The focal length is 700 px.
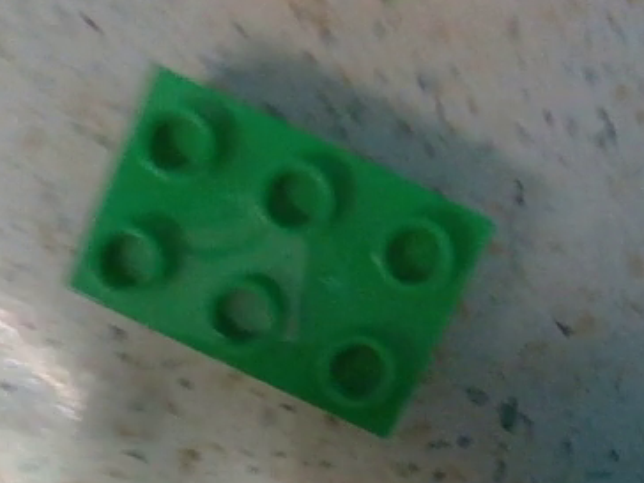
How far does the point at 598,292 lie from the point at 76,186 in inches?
3.25

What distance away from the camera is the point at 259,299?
89mm

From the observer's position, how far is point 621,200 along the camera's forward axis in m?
0.104

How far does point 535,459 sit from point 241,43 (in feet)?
0.259

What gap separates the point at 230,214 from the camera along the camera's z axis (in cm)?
8.9

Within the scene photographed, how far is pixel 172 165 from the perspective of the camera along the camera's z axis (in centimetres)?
8.8

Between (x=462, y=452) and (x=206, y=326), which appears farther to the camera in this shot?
(x=462, y=452)

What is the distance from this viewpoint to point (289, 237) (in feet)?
0.291

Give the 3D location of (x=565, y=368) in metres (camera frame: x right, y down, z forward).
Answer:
(0.038, 0.020, 0.106)

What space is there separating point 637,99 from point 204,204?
0.214ft

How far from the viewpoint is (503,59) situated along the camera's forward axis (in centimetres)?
10.4

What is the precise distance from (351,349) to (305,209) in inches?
0.73

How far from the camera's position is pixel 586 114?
0.103 m

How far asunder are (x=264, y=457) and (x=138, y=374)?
0.024 metres

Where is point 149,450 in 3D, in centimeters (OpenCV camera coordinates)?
(-2.8, 3.4, 11.2)

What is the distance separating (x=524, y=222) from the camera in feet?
0.344

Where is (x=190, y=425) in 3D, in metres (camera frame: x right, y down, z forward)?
(-0.021, 0.030, 0.111)

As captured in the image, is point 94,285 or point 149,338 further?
point 149,338

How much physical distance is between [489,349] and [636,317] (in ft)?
0.075

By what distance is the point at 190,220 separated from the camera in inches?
3.52
